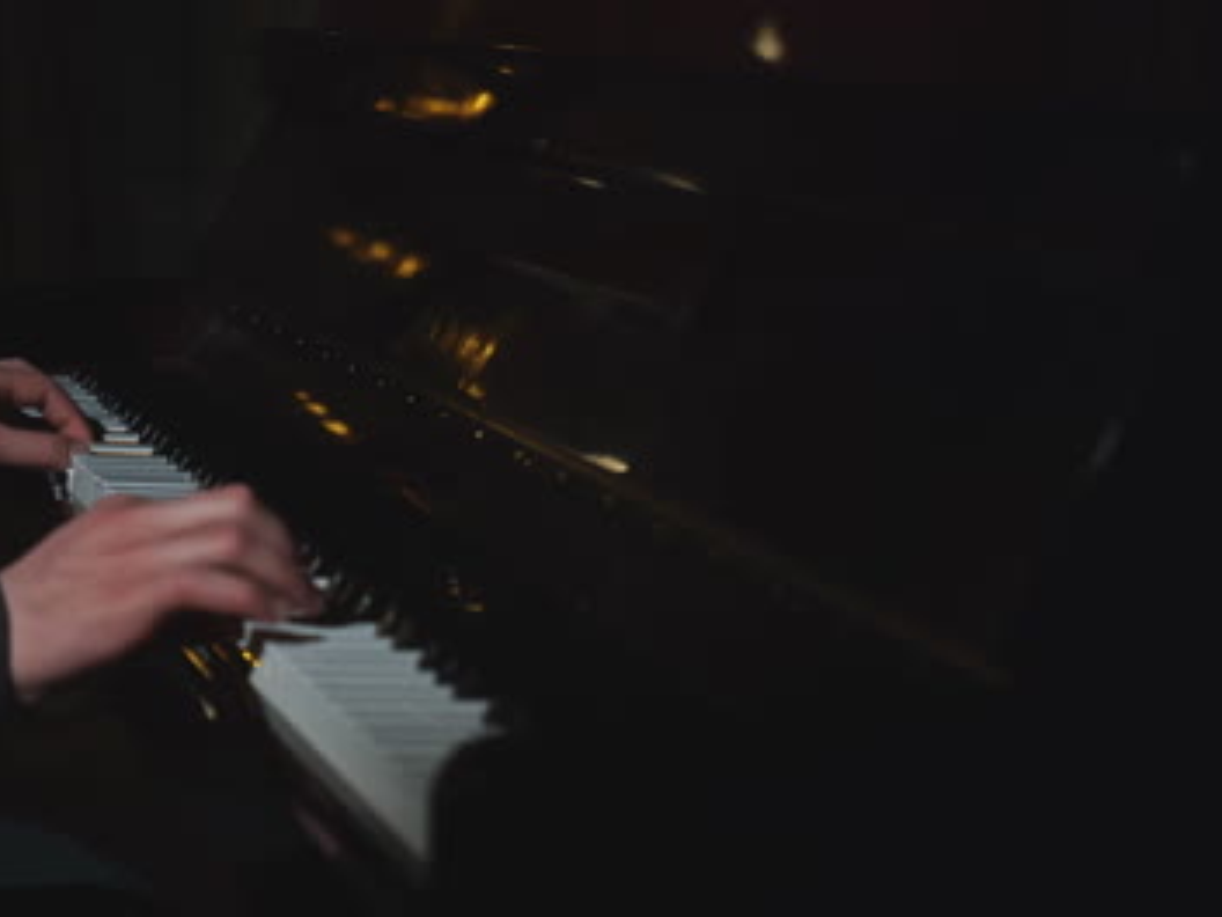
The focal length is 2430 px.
Compared to the piano keyboard @ 314,668, how much farther from the lens is point 692,126 in metres? Answer: 0.37
Depth of point 866,540 from the viewer in metres? Answer: 1.95
Is it point 650,442 or point 1164,491 that's closer to the camera? Answer: point 1164,491
